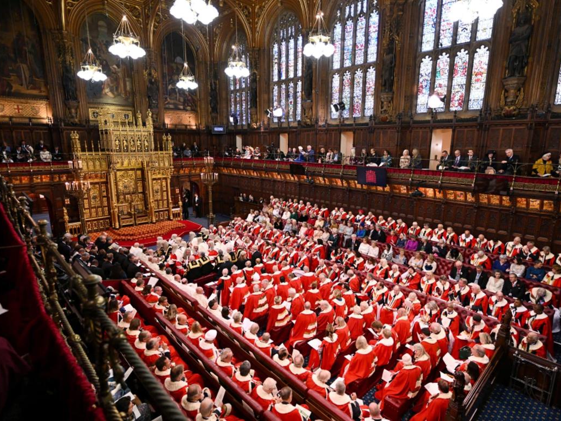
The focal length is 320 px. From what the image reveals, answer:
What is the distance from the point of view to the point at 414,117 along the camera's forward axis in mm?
17018

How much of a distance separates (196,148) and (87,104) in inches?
316

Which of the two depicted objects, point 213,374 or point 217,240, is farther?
point 217,240

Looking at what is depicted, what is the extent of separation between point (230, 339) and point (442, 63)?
1685 cm

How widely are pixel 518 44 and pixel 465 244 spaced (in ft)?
28.7

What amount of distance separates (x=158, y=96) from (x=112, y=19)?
576 cm

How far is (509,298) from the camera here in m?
8.53

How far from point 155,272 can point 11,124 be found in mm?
17619

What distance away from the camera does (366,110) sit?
1963cm

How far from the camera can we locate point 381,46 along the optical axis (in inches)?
692

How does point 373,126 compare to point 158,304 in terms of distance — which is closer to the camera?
point 158,304

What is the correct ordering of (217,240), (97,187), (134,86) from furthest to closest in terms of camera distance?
(134,86)
(97,187)
(217,240)

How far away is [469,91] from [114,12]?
24.0 m

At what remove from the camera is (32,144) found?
20.9 m

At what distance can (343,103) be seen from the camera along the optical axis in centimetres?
1919

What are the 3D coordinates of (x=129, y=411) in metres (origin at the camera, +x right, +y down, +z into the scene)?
(-1.51, 2.00, 3.18)

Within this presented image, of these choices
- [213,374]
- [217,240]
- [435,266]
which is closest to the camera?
[213,374]

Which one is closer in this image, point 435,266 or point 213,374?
point 213,374

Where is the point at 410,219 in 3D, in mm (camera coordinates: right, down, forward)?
(6467, 470, 15550)

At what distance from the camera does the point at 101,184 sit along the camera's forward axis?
66.3 ft

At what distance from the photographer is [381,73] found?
17627mm

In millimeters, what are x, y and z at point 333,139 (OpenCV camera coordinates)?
(3523, -4680, 20810)

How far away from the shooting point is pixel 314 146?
2197cm
